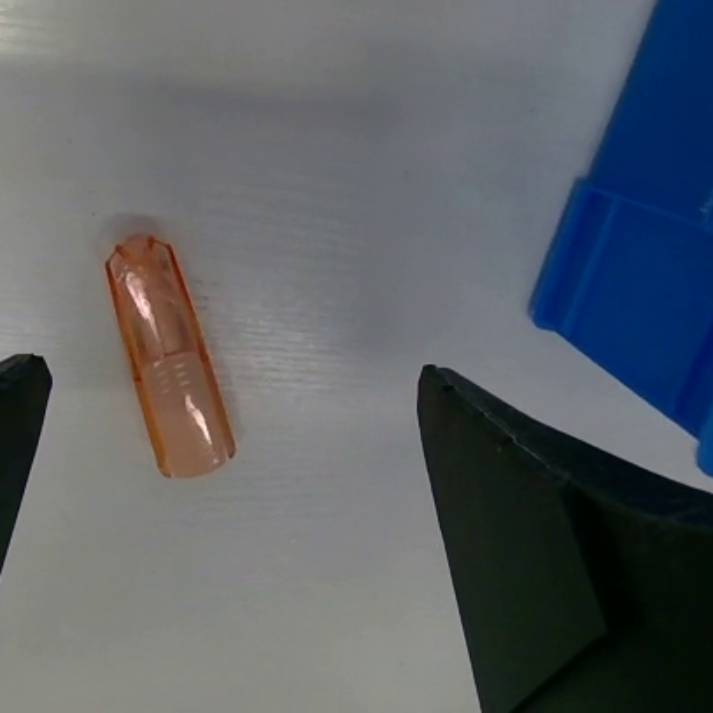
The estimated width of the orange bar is 2.4 cm.
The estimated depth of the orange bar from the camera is 20.9 cm.
